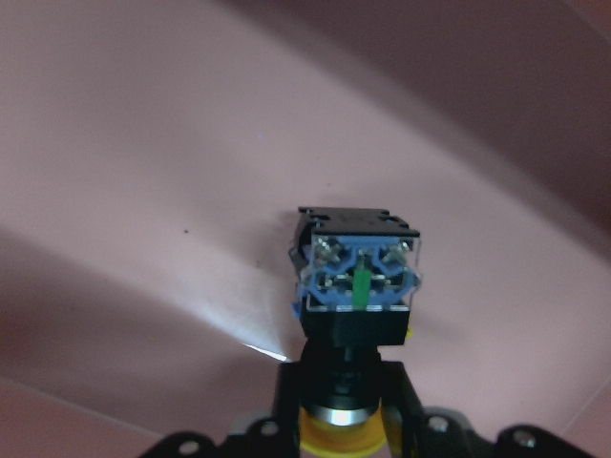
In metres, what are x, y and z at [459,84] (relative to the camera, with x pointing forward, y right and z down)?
(0.150, 0.052, -0.050)

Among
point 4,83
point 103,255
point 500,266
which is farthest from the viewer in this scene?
point 500,266

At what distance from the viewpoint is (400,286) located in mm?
134

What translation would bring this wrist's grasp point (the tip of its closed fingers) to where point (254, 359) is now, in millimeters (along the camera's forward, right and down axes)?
(14, -33, -7)

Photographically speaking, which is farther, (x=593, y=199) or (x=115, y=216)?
(x=593, y=199)

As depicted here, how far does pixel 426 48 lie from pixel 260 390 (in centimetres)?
14.2

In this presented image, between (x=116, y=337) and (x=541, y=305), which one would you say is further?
(x=541, y=305)

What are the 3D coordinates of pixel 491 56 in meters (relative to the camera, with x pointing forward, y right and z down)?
(0.148, 0.062, -0.058)

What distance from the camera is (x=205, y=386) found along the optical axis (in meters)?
0.176

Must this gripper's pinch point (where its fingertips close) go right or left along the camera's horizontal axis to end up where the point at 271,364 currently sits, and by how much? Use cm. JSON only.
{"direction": "left", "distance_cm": 2.6}

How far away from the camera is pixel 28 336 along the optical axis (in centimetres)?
15.9

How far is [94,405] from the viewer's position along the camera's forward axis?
172 millimetres

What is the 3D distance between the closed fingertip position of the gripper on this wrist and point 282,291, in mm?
41

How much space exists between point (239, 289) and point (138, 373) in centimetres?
5.2

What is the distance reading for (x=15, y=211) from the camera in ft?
0.474

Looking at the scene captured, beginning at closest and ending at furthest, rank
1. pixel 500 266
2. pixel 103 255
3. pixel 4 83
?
1. pixel 4 83
2. pixel 103 255
3. pixel 500 266

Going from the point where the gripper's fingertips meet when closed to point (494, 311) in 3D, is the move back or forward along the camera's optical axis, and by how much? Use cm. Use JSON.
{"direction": "forward", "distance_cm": 2.2}

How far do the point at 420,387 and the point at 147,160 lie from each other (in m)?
0.144

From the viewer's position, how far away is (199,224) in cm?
15.4

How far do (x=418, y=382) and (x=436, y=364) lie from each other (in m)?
0.011

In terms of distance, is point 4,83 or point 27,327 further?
point 27,327

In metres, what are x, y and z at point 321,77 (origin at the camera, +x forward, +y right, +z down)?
(0.143, 0.005, -0.050)

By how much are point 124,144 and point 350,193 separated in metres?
0.077

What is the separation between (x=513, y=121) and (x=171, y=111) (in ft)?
0.384

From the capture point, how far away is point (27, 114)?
13.6 centimetres

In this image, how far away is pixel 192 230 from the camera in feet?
0.507

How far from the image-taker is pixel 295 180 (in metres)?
0.153
